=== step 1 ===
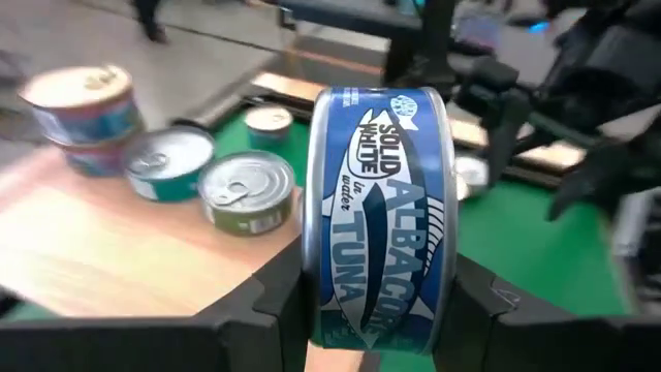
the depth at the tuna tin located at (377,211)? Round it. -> About 7 centimetres
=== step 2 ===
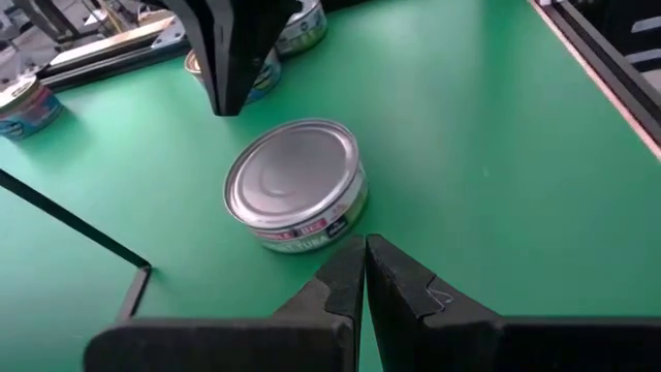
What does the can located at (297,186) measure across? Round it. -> About 8 centimetres
